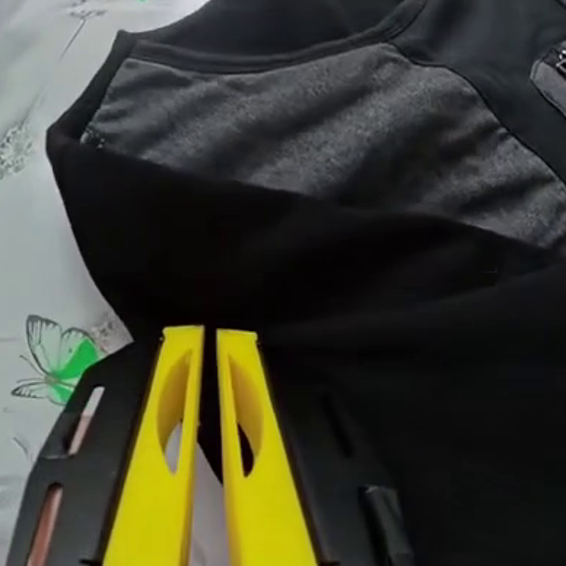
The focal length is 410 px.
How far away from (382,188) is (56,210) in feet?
0.573

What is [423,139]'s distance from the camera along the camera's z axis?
7.53 inches

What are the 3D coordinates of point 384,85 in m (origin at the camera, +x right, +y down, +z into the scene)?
(0.055, -0.104, 0.203)

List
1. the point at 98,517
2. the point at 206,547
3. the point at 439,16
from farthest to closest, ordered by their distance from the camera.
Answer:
the point at 439,16 > the point at 206,547 > the point at 98,517

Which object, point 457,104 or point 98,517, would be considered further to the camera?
point 457,104

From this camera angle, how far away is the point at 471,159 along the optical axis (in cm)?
19.3

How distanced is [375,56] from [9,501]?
324 mm

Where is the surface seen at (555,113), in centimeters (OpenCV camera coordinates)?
(16.7, -10.5, 21.2)

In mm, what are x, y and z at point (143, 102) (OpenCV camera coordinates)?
(-74, -102, 209)

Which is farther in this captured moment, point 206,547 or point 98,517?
point 206,547

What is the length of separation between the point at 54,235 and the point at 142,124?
78 millimetres

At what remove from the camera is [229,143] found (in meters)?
0.198

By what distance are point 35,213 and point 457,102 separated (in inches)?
9.45

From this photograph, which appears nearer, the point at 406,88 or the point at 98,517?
the point at 98,517

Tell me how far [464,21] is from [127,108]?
8.61 inches

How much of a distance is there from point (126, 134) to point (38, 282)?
0.095m

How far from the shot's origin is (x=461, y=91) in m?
0.202

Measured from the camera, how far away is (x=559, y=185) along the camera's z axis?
19.8 centimetres

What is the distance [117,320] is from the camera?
0.197m

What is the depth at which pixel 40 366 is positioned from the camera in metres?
0.191

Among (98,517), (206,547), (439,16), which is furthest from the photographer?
(439,16)

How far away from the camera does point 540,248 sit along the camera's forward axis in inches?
7.25

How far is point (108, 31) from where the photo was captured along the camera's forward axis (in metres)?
0.236
